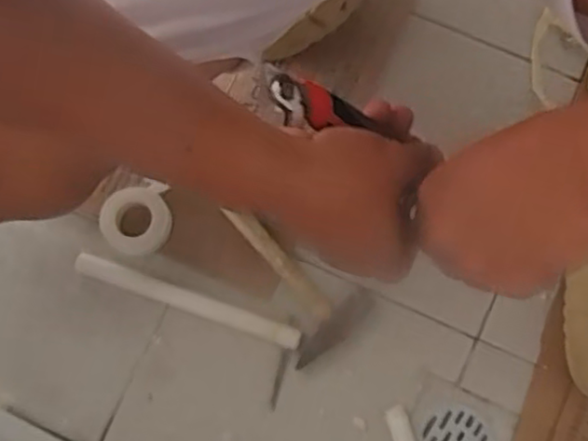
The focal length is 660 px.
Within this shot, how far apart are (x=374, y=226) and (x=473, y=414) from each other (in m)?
0.389

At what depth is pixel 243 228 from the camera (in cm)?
66.4

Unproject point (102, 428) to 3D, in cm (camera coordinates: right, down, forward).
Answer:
(-18.8, 20.5, 66.6)

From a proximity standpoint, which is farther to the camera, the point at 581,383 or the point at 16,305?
the point at 16,305

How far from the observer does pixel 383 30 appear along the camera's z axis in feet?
2.362

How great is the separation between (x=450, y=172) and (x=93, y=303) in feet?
1.542

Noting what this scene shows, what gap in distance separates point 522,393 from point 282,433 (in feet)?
0.783

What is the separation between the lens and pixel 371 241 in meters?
0.325

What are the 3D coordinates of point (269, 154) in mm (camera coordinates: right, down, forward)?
(-10, -30, 298)

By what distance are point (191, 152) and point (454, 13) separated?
1.758 ft

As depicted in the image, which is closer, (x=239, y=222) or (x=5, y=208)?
(x=5, y=208)

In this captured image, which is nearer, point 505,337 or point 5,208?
point 5,208

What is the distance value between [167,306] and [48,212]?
0.192m

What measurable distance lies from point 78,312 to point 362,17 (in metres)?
0.433

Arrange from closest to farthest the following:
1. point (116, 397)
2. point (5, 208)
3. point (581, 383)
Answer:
point (5, 208) → point (581, 383) → point (116, 397)

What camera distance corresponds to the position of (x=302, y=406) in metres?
0.648

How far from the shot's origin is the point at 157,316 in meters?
0.676

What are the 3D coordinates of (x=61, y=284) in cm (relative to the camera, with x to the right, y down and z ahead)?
(-23.4, 6.5, 68.5)

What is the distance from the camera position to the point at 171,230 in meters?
0.683

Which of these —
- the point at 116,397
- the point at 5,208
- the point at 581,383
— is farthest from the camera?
the point at 116,397

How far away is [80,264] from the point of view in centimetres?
67.6

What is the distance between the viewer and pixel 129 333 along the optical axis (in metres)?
0.676

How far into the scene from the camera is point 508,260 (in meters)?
0.300
